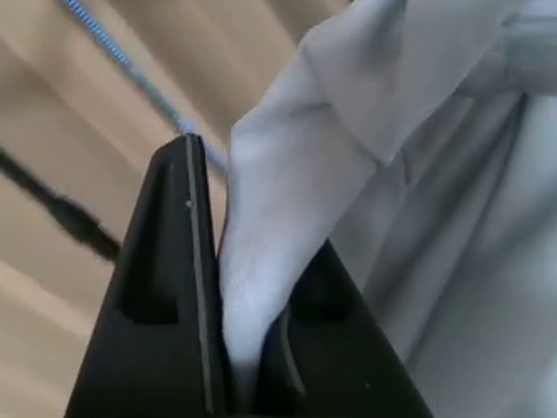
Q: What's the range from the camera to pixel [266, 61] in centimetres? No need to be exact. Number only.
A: 80
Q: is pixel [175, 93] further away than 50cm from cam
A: Yep.
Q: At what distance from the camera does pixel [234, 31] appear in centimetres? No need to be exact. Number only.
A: 73
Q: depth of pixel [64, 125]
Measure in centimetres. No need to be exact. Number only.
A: 71
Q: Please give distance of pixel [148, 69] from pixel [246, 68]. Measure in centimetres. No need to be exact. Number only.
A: 14
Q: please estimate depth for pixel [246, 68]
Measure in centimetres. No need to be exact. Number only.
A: 78
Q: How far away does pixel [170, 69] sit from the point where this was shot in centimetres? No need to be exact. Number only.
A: 73
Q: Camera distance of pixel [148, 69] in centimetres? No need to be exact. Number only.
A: 72
